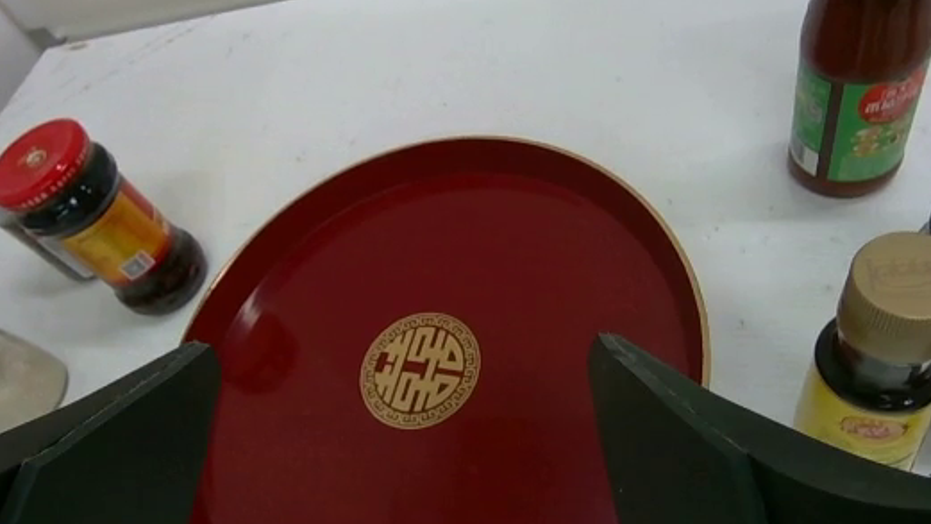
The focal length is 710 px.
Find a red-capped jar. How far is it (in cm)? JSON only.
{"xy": [67, 190], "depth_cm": 39.3}
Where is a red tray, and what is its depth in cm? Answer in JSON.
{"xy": [404, 515], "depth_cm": 34.5}
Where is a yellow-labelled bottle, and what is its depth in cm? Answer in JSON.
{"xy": [880, 369], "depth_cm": 19.8}
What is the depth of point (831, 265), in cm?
34.7
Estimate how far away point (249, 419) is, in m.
0.409
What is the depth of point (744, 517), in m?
0.075
